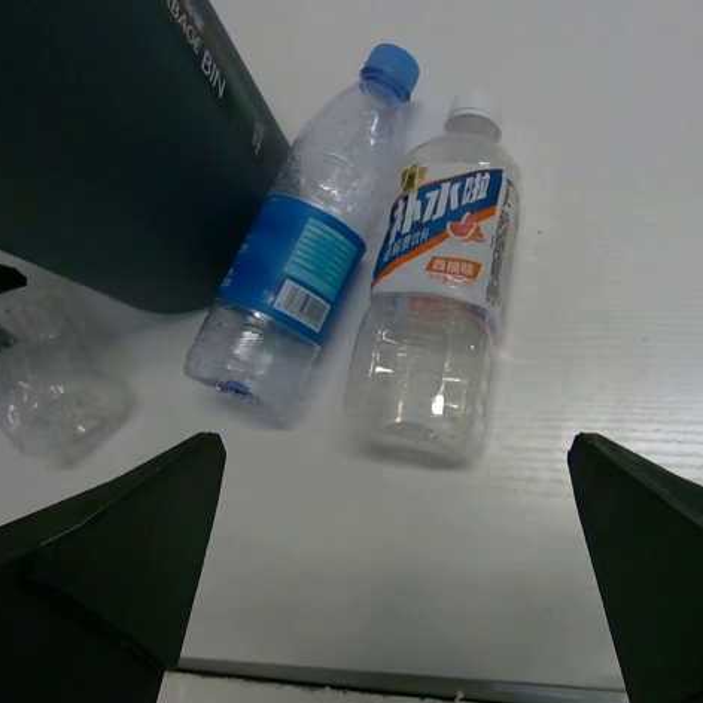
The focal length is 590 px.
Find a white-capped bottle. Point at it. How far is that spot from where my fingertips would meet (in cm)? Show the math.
Where the fingertips would meet: at (394, 450), depth ≈ 14.9 cm
White-capped bottle: at (422, 358), depth ≈ 27.2 cm
Forward = object depth - fingertip depth = 27.2 - 14.9 = 12.3 cm
Right of the fingertips ≈ 1.1 cm
Down from the fingertips ≈ -2.5 cm
Distance = sqrt(forward^2 + right^2 + down^2) = sqrt(12.3^2 + 1.1^2 + (-2.5)^2) = 12.6 cm
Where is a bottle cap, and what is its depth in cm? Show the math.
Position in the image: (389, 63)
Opposite edges: (369, 54), (415, 82)
Size in the image = sqrt((415 - 369)^2 + (82 - 54)^2) = 54 px
Real size ≈ 3.1 cm
Depth = focal length * real size / size in the image = 590 * 3.1 / 54 = 33.9 cm
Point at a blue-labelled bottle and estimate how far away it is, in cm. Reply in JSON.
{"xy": [267, 326], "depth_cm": 29.8}
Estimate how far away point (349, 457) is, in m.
0.328
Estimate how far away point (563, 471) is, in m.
0.301
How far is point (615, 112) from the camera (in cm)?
34.6
